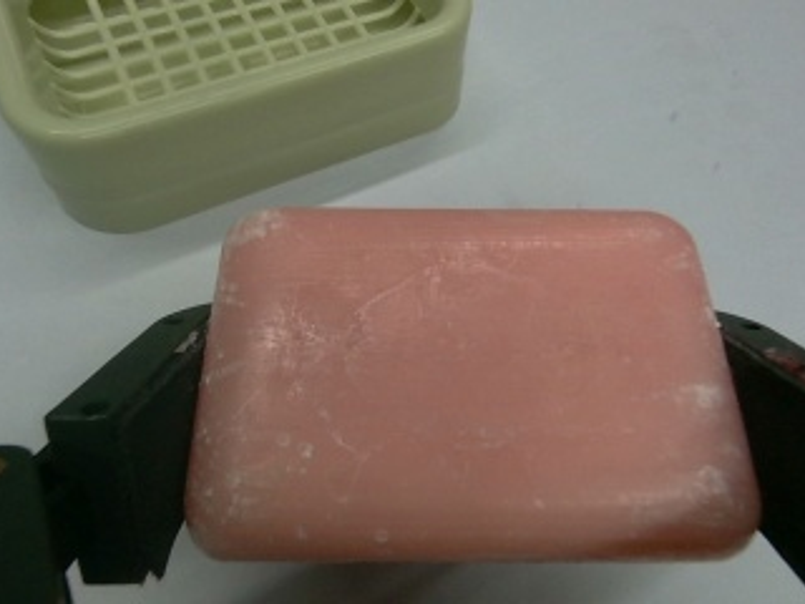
<question>Horizontally in the image, is the pink soap bar on the left or the right of the green soap dish at x=177, y=101?</question>
<answer>right</answer>
<question>Fingers open to 3 cm. Is the pink soap bar narrow enough for them? Yes or no?</question>
<answer>No.</answer>
<question>Suppose the pink soap bar doesn't move. Would the green soap dish at x=177, y=101 have to travel farther from the camera or closer to the camera to reach it?</question>
<answer>closer</answer>
